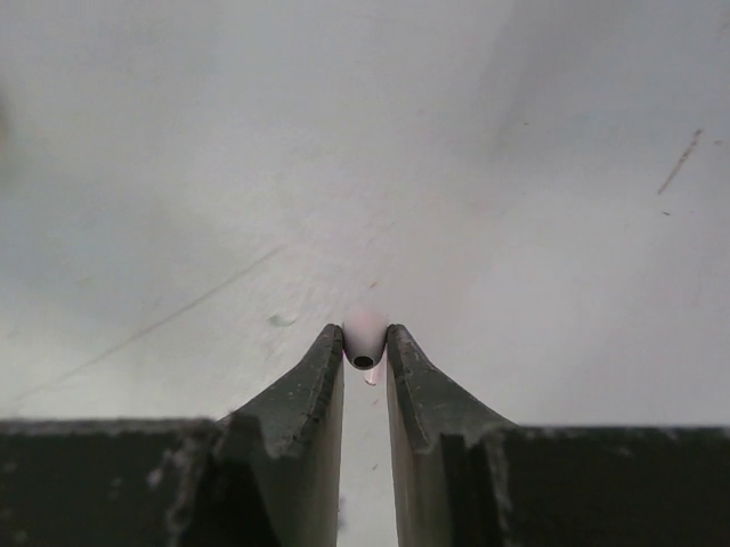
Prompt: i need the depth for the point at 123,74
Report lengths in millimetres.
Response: About 204 mm from the camera.

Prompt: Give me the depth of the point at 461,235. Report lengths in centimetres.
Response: 20.6 cm, roughly.

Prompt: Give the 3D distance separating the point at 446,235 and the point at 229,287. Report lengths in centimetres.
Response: It's about 10.6 cm.

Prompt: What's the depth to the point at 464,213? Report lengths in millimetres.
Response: The depth is 202 mm.

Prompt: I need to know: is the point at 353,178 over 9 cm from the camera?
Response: Yes.

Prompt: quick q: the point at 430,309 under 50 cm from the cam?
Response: Yes.

